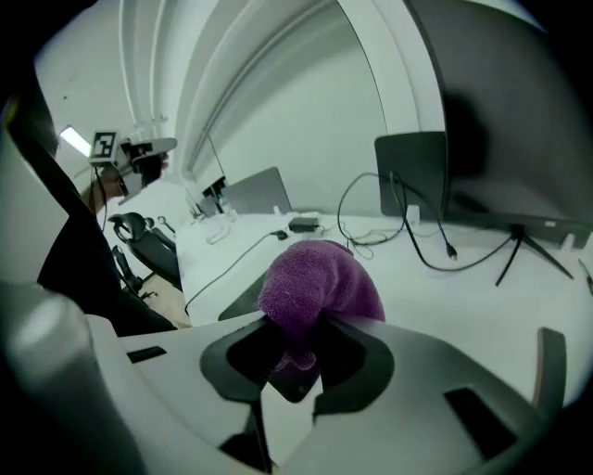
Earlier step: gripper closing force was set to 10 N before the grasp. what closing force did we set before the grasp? 10 N
Say the depth of the spot at (256, 326). Answer in inches. Answer in JSON. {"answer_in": 2.8}
From this vantage point, how far off is the spot at (194, 224), in inches? Answer in JSON. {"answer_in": 67.1}
Does the cloth at (319, 286) appear closer to the camera than the spot at (208, 249) in this picture? Answer in JSON. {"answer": true}
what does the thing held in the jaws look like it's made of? Soft, fuzzy fabric, like terry or microfiber
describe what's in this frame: A gripper holds a purple fuzzy cloth over a white desk with cables, a monitor and a laptop-like screen, with a person and other equipment off to the left.
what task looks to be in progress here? Picking up or moving a cloth
Distance from the cloth at (319, 286) to the spot at (382, 262), in inches? Answer in JSON. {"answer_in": 10.6}
